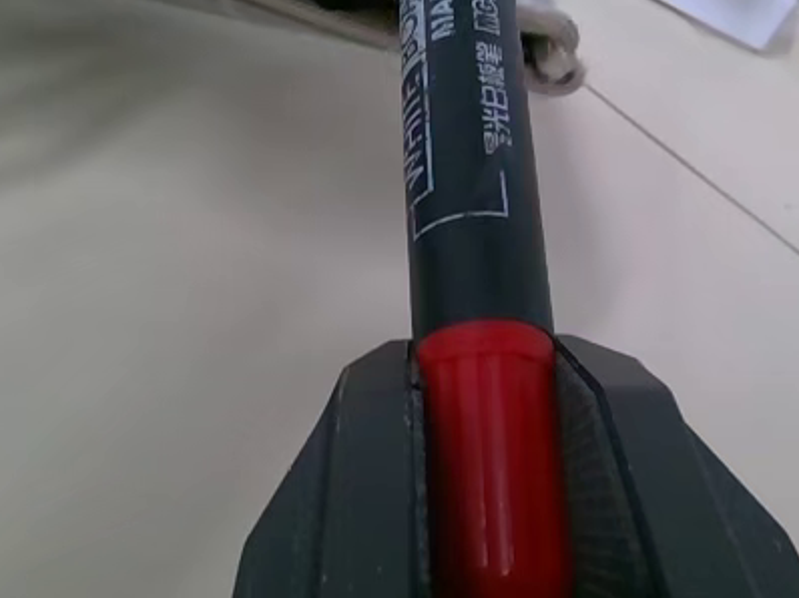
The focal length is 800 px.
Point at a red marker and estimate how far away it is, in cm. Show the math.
Position in the image: (480, 273)
Edge pixels: (409, 253), (544, 243)
Size in pixels = √((544 - 409)² + (253 - 243)²) = 135 px
Actual size ≈ 1.7 cm
Depth = focal length × actual size / size in pixels = 800 × 1.7 / 135 = 10.1 cm
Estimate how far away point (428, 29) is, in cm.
11.3
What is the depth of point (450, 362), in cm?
8.8
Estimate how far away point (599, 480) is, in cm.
7.1
